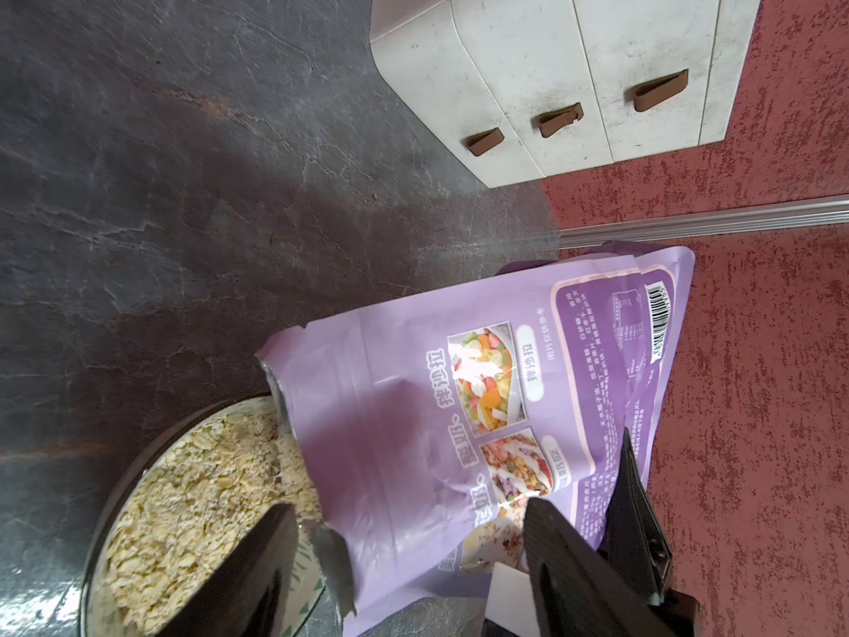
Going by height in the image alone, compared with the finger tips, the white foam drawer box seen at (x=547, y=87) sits higher.
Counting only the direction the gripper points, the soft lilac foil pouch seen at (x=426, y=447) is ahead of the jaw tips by 3.5 centimetres.
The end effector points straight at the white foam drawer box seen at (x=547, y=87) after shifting 11.7 centimetres right and 11.3 centimetres up.
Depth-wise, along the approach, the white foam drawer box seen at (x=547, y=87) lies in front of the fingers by 29.1 centimetres.
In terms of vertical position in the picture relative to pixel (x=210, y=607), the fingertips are further up.
